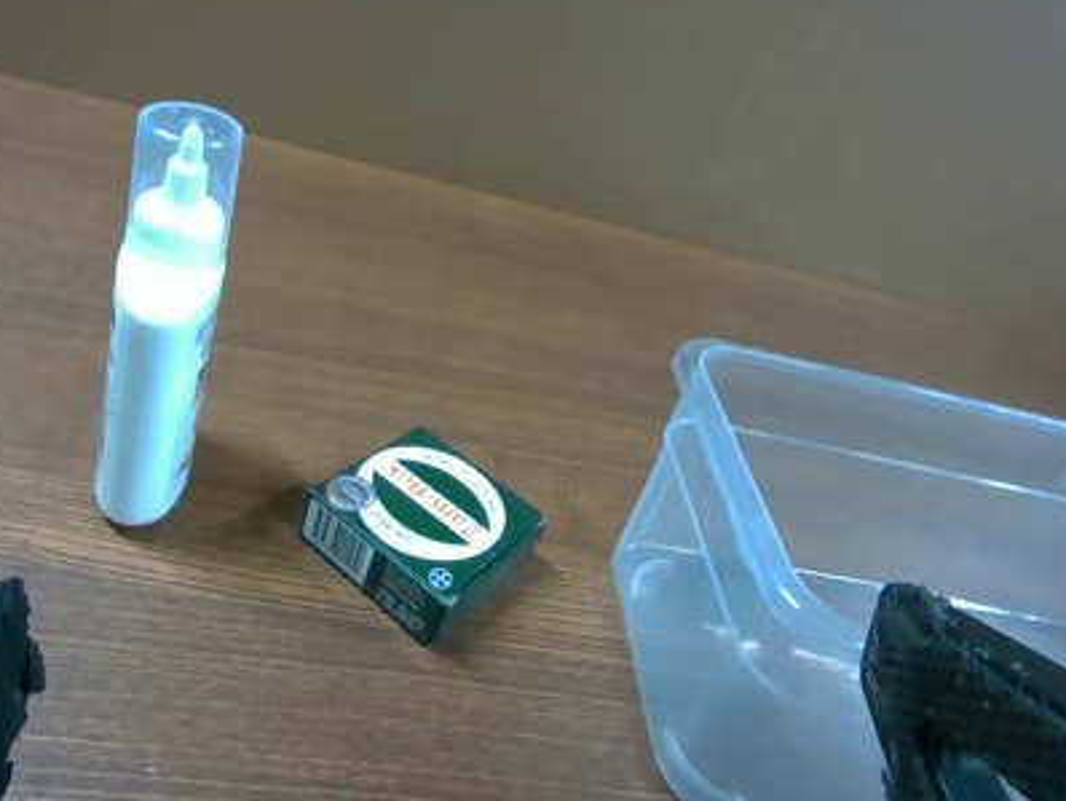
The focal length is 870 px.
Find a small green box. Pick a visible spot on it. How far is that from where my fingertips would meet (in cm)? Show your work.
Where the fingertips would meet: pixel (445, 628), depth ≈ 9.5 cm
Small green box: pixel (419, 529), depth ≈ 29.7 cm
Forward = object depth − fingertip depth = 29.7 − 9.5 = 20.2 cm
Right of the fingertips ≈ -1.1 cm
Down from the fingertips ≈ 3.7 cm
Straight-line distance = √(forward² + right² + down²) = √(20.2² + (-1.1)² + 3.7²) = 20.6 cm
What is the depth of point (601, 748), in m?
0.276
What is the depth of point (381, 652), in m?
0.282
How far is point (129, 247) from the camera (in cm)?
25.5
